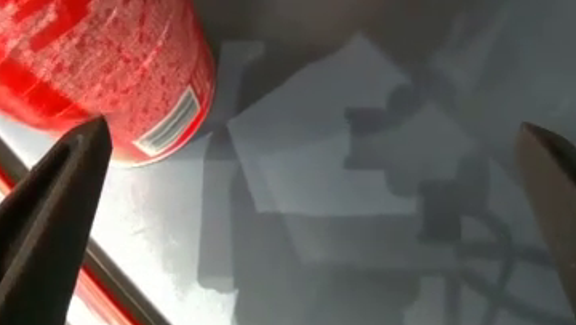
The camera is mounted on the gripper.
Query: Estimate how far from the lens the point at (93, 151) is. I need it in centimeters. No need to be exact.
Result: 11
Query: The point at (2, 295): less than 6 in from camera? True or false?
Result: True.
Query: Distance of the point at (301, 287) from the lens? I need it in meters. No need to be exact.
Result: 0.23
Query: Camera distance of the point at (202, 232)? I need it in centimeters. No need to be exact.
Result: 23
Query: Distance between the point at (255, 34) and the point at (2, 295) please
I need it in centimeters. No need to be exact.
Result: 18
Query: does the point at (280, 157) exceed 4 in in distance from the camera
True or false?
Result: True.
